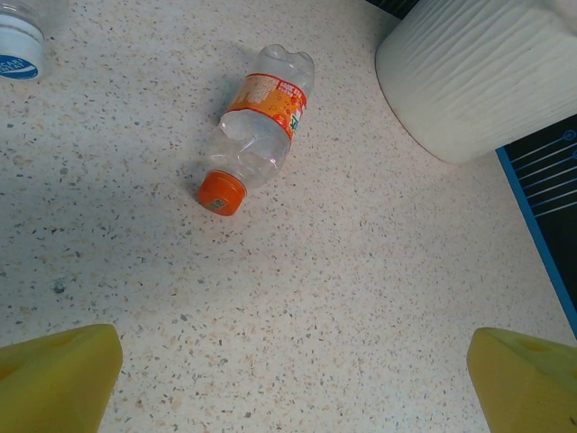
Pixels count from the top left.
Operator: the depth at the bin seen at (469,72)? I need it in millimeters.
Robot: 383 mm
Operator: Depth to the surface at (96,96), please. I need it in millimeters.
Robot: 245 mm
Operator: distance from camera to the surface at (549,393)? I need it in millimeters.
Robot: 64 mm
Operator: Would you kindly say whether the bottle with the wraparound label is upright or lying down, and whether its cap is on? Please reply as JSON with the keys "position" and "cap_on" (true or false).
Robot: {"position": "lying down", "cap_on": true}
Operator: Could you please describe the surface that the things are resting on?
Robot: They are resting on a pale, speckled surface.
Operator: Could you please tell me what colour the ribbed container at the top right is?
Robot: The ribbed container is white.
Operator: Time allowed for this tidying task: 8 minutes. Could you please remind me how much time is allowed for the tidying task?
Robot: 8 minutes
